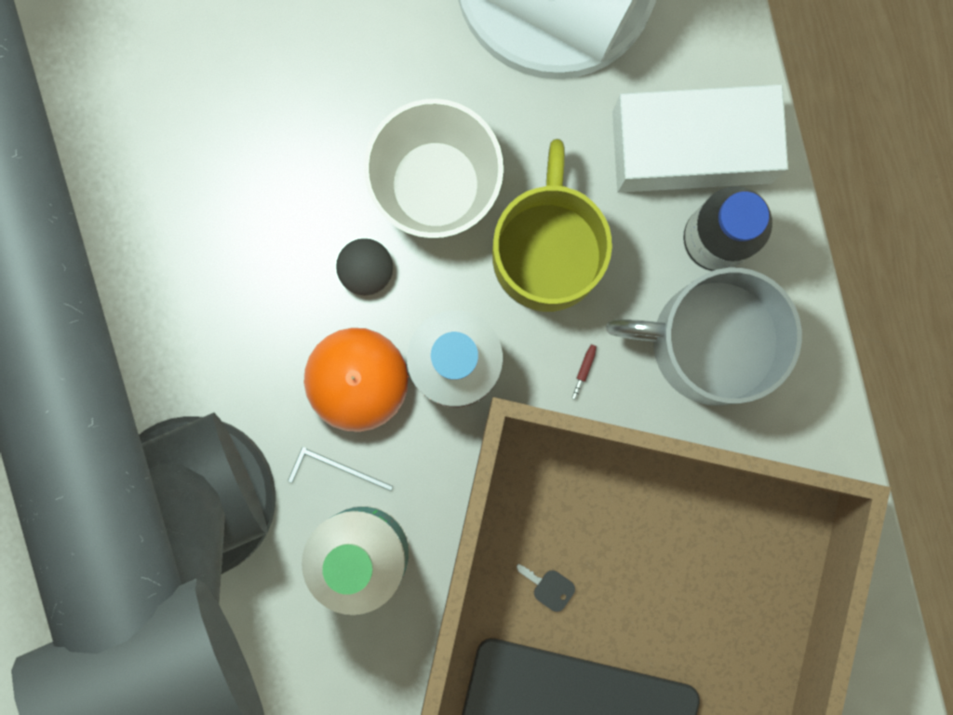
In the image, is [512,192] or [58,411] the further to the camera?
[512,192]

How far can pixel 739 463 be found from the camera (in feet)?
4.29

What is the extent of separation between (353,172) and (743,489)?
1.148ft

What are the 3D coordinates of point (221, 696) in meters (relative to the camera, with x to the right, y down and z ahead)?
(-0.114, 0.152, 0.922)

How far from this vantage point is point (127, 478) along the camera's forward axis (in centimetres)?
95.6

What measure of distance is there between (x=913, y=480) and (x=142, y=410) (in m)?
1.13

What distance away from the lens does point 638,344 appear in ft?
4.70

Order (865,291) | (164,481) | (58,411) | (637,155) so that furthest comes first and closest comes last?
(865,291)
(637,155)
(164,481)
(58,411)

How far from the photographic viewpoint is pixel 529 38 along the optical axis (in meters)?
1.40

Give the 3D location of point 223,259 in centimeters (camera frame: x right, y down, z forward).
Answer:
(-17.6, -6.9, 143.3)

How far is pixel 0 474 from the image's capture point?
4.678ft

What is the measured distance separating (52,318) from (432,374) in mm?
397

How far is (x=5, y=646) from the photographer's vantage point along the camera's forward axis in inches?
55.96

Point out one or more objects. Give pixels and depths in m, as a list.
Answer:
- mug [722,337]: 1.428 m
- bottle [728,228]: 1.290 m

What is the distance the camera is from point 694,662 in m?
1.42

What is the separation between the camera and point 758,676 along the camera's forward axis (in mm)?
1420

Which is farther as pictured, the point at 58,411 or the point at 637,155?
the point at 637,155

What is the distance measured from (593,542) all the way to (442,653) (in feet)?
0.55
